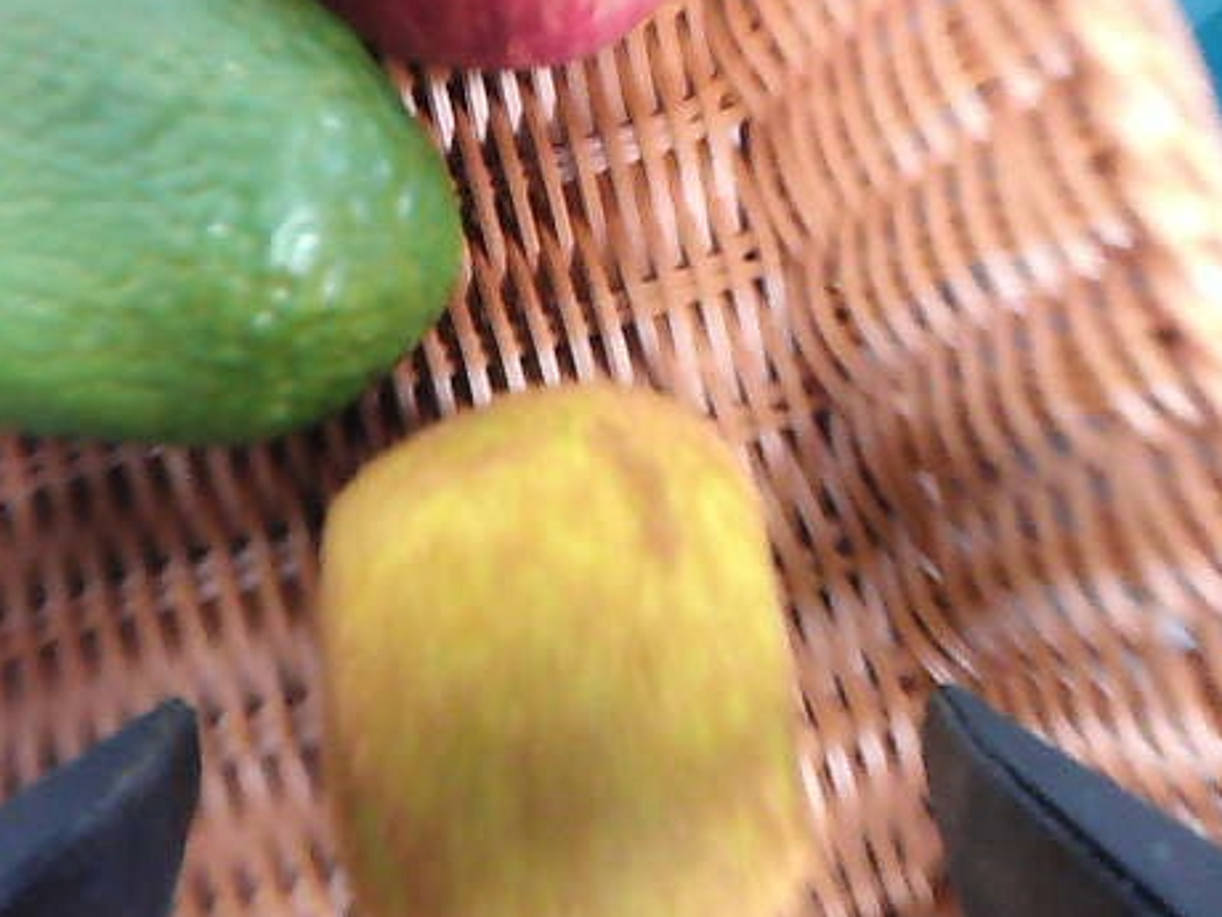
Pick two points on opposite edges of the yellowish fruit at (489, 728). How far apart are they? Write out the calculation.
Physical size ≈ 5.3 cm
Edges: (324, 764), (794, 663)
Size in pixels = √((794 - 324)² + (764 - 663)²) = 481 px
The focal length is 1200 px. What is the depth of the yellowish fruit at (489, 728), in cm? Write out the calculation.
Depth = focal length × physical size / size in pixels = 1200 × 5.3 / 481 = 13.2 cm
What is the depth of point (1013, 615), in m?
0.156
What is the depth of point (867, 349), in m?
0.169
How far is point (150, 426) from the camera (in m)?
0.135
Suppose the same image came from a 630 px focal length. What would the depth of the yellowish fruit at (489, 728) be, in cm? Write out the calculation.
Depth = focal length × physical size / size in pixels = 630 × 5.3 / 481 = 6.9 cm
